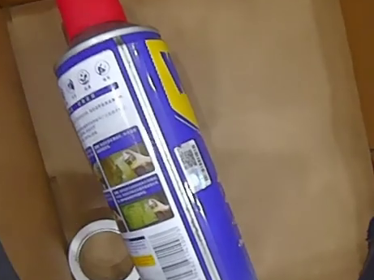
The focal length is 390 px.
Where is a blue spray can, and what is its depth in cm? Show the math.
Position in the image: (153, 165)
Edges: (94, 170), (200, 129)
Span in pixels = √((200 - 94)² + (170 - 129)²) = 114 px
Physical span ≈ 5.9 cm
Depth = focal length · physical span / span in pixels = 390 · 5.9 / 114 = 20.2 cm
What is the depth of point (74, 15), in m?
0.196
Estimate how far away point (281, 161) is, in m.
0.265
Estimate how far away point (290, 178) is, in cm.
26.7
